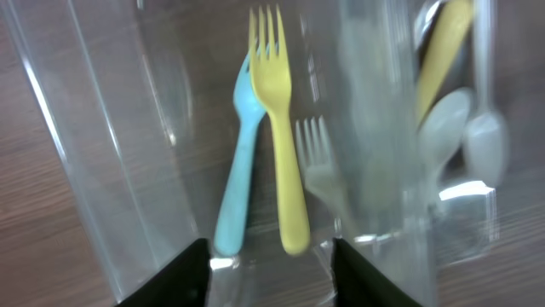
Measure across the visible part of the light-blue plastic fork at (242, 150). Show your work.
Actual size ≈ 13.1 cm
Edges: (228, 255), (251, 86)
Size in the image = √((251 - 228)² + (255 - 86)²) = 171 px
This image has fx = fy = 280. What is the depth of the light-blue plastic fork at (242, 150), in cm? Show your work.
Depth = focal length · actual size / size in the image = 280 · 13.1 / 171 = 21.5 cm
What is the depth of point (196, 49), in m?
0.193
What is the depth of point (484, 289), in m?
0.254
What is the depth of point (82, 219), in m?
0.212
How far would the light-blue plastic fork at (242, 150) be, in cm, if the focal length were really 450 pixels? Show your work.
Depth = focal length · actual size / size in the image = 450 · 13.1 / 171 = 34.5 cm
